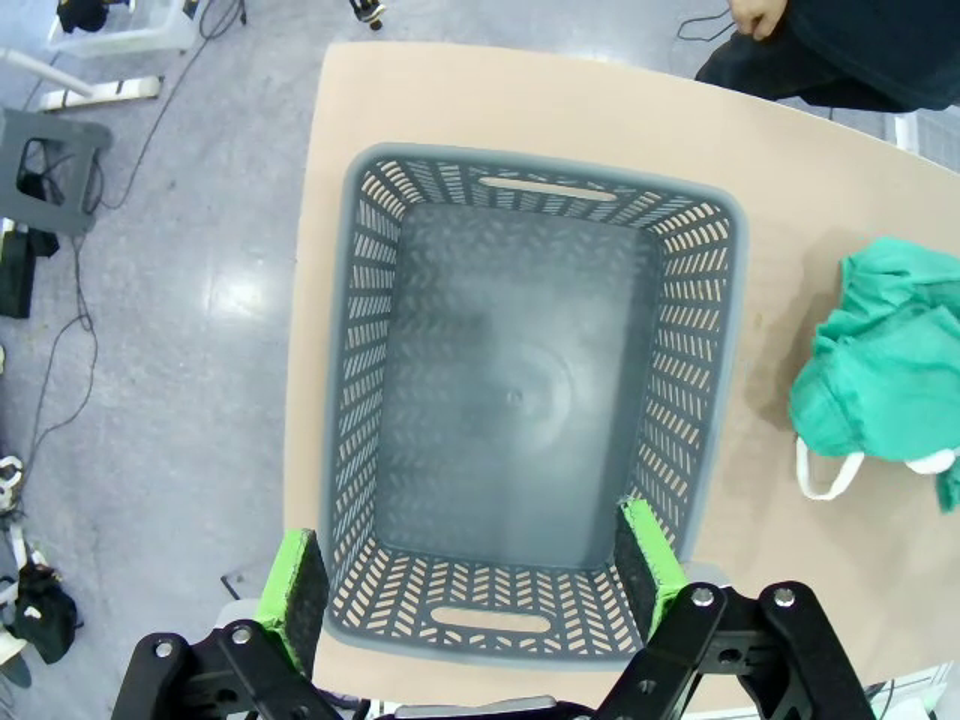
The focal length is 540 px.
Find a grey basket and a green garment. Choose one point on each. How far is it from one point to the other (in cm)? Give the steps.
Grey basket: at (534, 308), depth ≈ 40.1 cm
Green garment: at (875, 393), depth ≈ 31.1 cm
Gap in the image plane ≈ 24.6 cm
Depth gap = 40.1 − 31.1 = 9.0 cm
Distance = √(gap in the image plane² + depth gap²) = √(24.6² + 9.0²) = 26.2 cm
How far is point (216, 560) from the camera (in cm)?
139.3
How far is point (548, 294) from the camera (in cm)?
39.9
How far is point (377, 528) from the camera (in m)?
0.431
